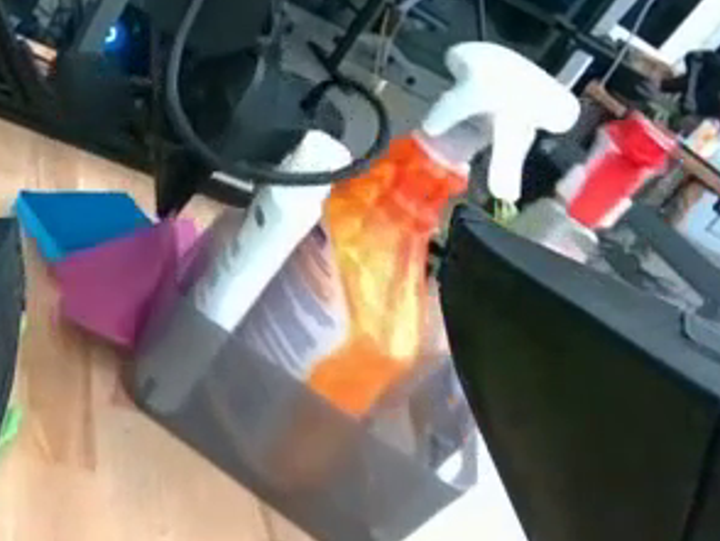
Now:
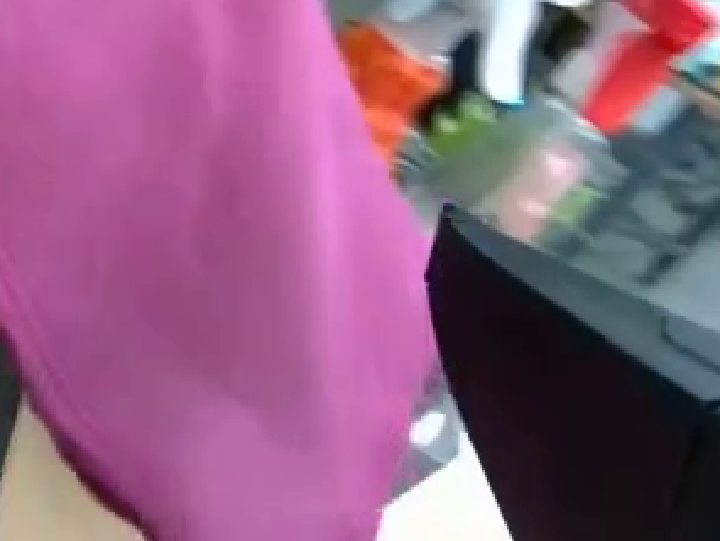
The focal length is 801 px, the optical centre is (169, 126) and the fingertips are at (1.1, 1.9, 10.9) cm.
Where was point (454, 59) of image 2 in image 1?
[472, 167]
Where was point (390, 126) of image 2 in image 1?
[424, 216]
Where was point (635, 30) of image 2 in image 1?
[611, 151]
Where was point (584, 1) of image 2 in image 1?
[571, 129]
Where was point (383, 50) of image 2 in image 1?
[420, 156]
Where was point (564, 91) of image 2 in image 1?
[563, 197]
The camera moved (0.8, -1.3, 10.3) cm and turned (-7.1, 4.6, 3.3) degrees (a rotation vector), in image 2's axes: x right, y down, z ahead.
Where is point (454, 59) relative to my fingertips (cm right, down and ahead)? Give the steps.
Same point in image 1: (472, 167)
Lens distortion: small
With the camera's turn undone = (472, 167) rotated by (7.1, -4.6, -3.3) degrees = (400, 53)
Parallax in x = 400 - 454 = -54 px
Pixels from centre = 400 - 169 = 231 px
Depth = (focal length × move right - pixels from centre × move ahead) / parallax = (801 × 0.8 - 231 × 10.3) / (-54) = (640.8 - 2379.3) / (-54) = -1738.5 / (-54) = 32.2 cm
Right of the camera = (x - centre x) × depth / focal length = (454 - 169) × 32.2 / 801 = 11.5 cm
Down from the camera = (y - centre y) × depth / focal length = (59 - 126) × 32.2 / 801 = -2.7 cm
From the fingertips = (right, down, depth) - fingertips = (11.5, -2.7, 32.2) - (1.1, 1.9, 10.9) = (10.4, -4.6, 21.3) cm
If I closed now, would that point be between the fingertips? no
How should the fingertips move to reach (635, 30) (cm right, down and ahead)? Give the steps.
Same point in image 1: (611, 151)
Lens distortion: small
With the camera's turn undone = (611, 151) rotated by (7.1, -4.6, -3.3) degrees = (531, 30)
Parallax in x = 531 - 635 = -104 px
Pixels from centre = 531 - 169 = 362 px
Depth = (focal length × move right - pixels from centre × move ahead) / parallax = (801 × 0.8 - 362 × 10.3) / (-104) = (640.8 - 3728.6) / (-104) = -3087.8 / (-104) = 29.7 cm
Right of the camera ≈ 17.5 cm
Down from the camera ≈ -3.6 cm
From the fingertips = (right, down, depth) - fingertips = (17.5, -3.6, 29.7) - (1.1, 1.9, 10.9) = (16.4, -5.5, 18.8) cm
If I closed now, would that point be between the fingertips? no
